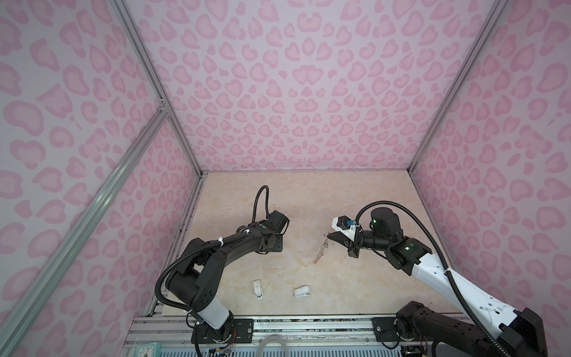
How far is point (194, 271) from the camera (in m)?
0.49
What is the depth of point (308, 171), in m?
1.23
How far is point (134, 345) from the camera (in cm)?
72.8
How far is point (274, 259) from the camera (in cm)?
91.5
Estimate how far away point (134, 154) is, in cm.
73.8
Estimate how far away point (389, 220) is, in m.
0.57
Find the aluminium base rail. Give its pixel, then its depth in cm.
(300, 328), 76.3 cm
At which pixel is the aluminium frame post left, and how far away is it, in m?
(198, 164), 1.213 m
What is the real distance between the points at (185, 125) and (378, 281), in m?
1.07
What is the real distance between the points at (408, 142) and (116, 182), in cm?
121.5
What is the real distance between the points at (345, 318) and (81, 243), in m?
0.81
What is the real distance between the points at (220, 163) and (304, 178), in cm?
46.4
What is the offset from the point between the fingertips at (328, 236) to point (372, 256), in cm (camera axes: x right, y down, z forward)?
12.9, 5.2, -5.3
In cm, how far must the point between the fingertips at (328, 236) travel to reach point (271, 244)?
18.9
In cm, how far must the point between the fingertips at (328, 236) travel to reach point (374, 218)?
19.1
